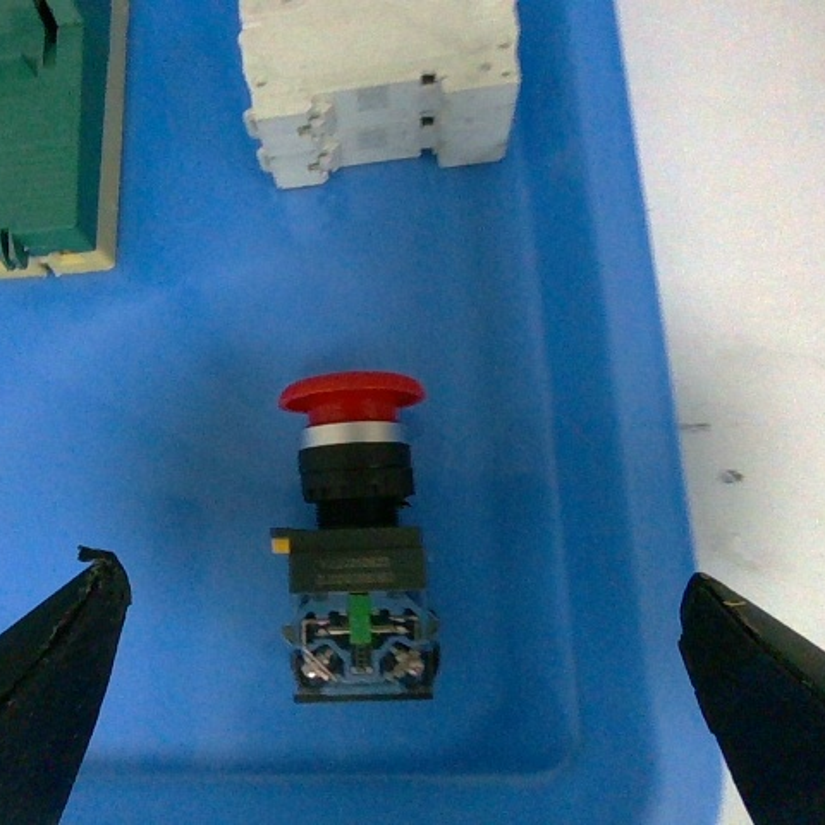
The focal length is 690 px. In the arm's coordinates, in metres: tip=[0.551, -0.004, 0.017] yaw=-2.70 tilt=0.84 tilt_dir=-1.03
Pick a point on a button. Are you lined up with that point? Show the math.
Button: pixel (353, 535)
Going straight down, the gripper lands at: (391, 593)
Offset right in the picture ≈ -0.009 m
Offset up in the picture ≈ 0.012 m
Picture right, in the arm's axes = (cos(yaw), sin(yaw)) = (cos(-2.70), sin(-2.70)) = (-0.904, -0.427)
Picture up, in the arm's axes = (-sin(yaw), cos(yaw)) = (0.427, -0.904)
Move = offset right * picture right + offset up * picture up = -0.009 * (-0.904, -0.427) + 0.012 * (0.427, -0.904) = (0.013, -0.007) m
New position = tip + move = (0.551, -0.004) + (0.013, -0.007) = (0.564, -0.011) m
Length of the move = sqrt(0.013^2 + (-0.007)^2) = 0.015 m
Lined up (within 0.02 m)? 0.015 < 0.02, so yes
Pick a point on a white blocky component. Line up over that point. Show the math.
White blocky component: pixel (382, 86)
Going straight down, the gripper lands at: (391, 593)
Offset right in the picture ≈ -0.001 m
Offset up in the picture ≈ 0.128 m
Picture right, in the arm's axes = (cos(yaw), sin(yaw)) = (cos(-2.70), sin(-2.70)) = (-0.904, -0.427)
Picture up, in the arm's axes = (-sin(yaw), cos(yaw)) = (0.427, -0.904)
Move = offset right * picture right + offset up * picture up = -0.001 * (-0.904, -0.427) + 0.128 * (0.427, -0.904) = (0.056, -0.115) m
New position = tip + move = (0.551, -0.004) + (0.056, -0.115) = (0.607, -0.119) m
Length of the move = sqrt(0.056^2 + (-0.115)^2) = 0.128 m
Lined up before moving (within 0.02 m)? 0.128 >= 0.02, so no
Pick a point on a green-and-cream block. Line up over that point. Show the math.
Green-and-cream block: pixel (30, 136)
Going straight down, the gripper lands at: (391, 593)
Offset right in the picture ≈ -0.101 m
Offset up in the picture ≈ 0.124 m
Picture right, in the arm's axes = (cos(yaw), sin(yaw)) = (cos(-2.70), sin(-2.70)) = (-0.904, -0.427)
Picture up, in the arm's axes = (-sin(yaw), cos(yaw)) = (0.427, -0.904)
Move = offset right * picture right + offset up * picture up = -0.101 * (-0.904, -0.427) + 0.124 * (0.427, -0.904) = (0.144, -0.069) m
New position = tip + move = (0.551, -0.004) + (0.144, -0.069) = (0.695, -0.073) m
Length of the move = sqrt(0.144^2 + (-0.069)^2) = 0.160 m
Lined up before moving (within 0.02 m)? 0.160 >= 0.02, so no
